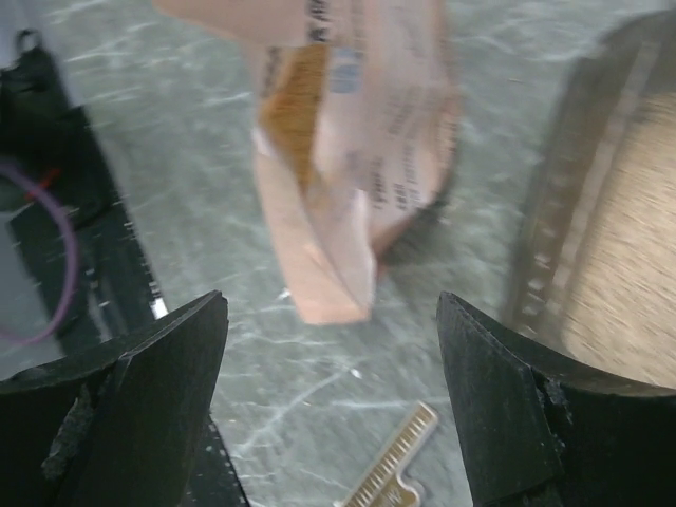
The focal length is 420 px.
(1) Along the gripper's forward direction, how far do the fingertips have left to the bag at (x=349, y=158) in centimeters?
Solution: 7.6
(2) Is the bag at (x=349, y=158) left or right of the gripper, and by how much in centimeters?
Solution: 0.6 right
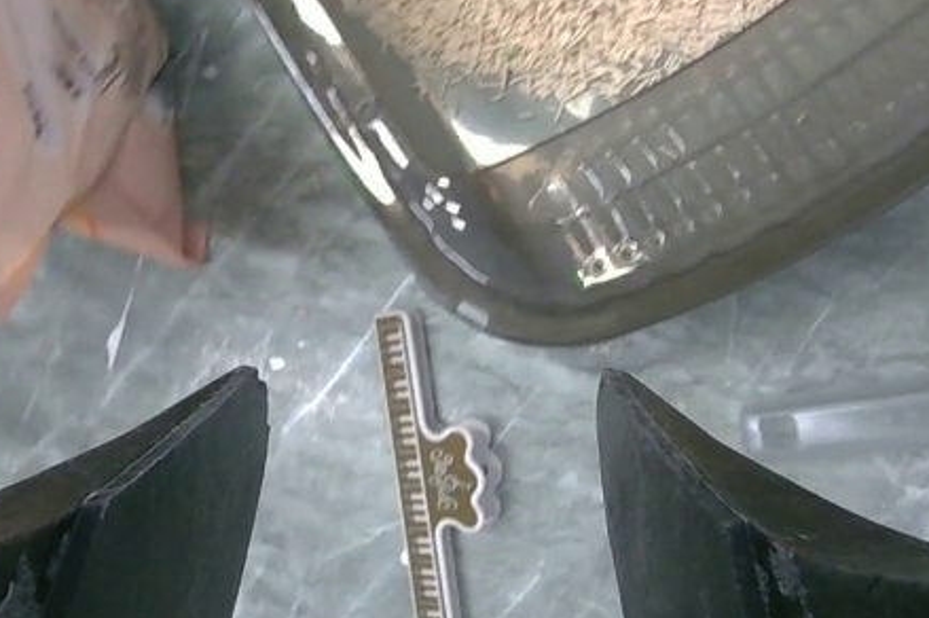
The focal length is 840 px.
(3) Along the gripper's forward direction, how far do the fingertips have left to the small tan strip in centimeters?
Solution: 7.7
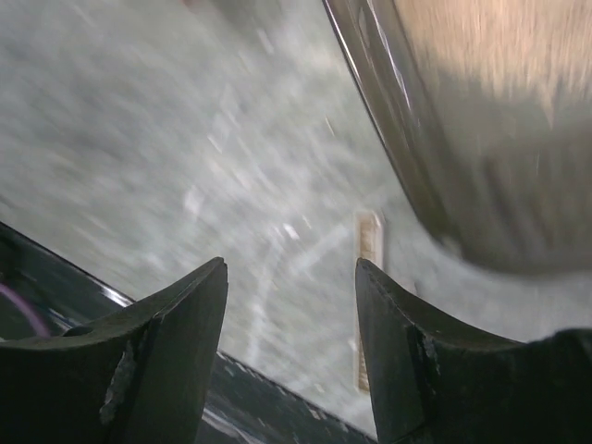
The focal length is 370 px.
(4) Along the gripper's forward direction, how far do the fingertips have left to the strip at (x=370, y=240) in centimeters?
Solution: 8.3
